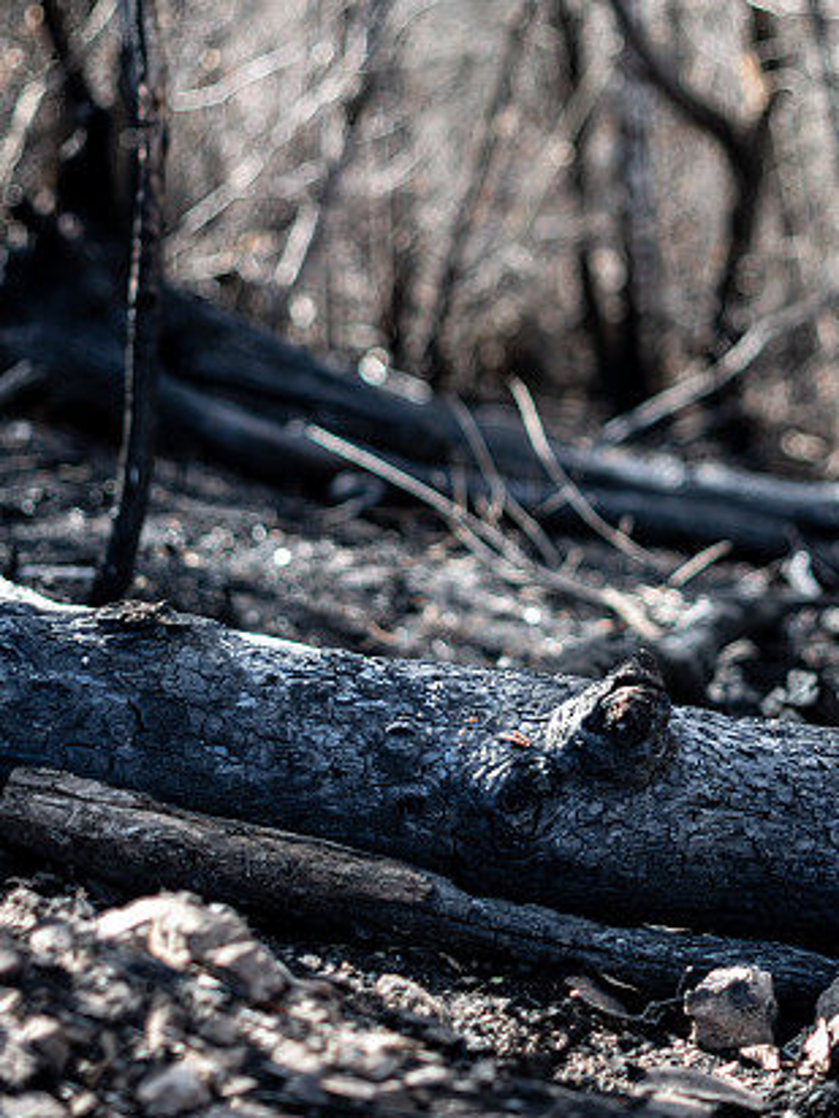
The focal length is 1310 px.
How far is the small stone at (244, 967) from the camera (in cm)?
200.4
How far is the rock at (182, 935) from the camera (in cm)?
204.1
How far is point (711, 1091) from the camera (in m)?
2.025
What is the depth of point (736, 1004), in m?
2.191
